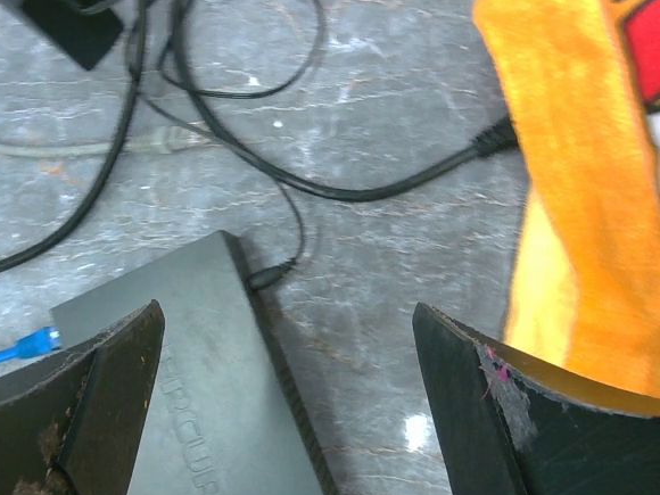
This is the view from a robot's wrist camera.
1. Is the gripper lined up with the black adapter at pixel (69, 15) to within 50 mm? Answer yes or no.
no
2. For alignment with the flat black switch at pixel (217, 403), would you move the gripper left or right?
The answer is left.
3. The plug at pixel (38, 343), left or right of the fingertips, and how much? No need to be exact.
Should be 132 mm to the left.
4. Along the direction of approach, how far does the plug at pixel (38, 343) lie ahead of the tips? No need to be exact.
35 mm ahead.
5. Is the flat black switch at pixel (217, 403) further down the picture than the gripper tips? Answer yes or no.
Yes.
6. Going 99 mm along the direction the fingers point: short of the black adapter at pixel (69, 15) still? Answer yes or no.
yes
